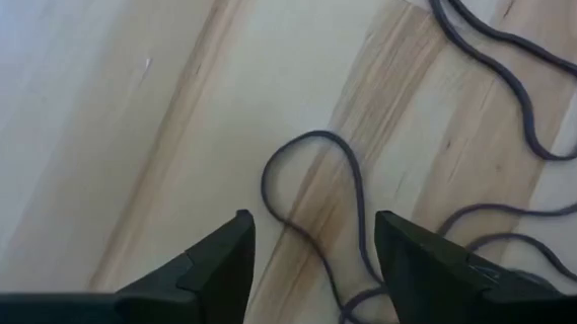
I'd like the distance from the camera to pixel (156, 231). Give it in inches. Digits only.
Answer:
4.6
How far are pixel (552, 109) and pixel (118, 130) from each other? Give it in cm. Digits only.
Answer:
16.7
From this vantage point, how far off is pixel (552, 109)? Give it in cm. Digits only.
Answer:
13.1
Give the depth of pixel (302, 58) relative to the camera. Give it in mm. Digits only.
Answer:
122
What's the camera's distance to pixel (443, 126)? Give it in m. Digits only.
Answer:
0.127
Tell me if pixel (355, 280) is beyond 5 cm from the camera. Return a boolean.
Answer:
true
